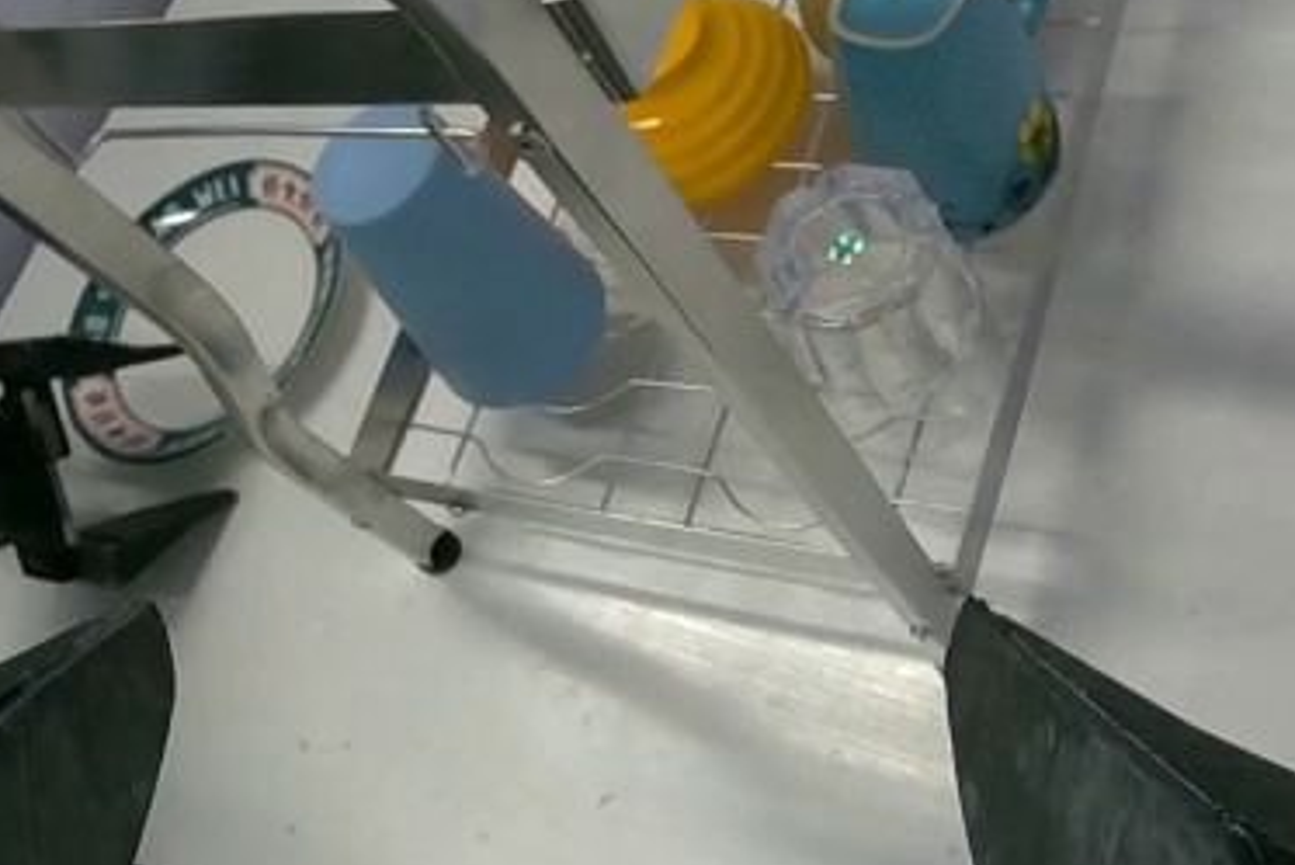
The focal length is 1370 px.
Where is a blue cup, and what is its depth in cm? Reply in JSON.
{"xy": [939, 74], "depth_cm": 48.3}
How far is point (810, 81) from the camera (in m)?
0.631
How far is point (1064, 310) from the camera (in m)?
0.578
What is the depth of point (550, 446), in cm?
66.4
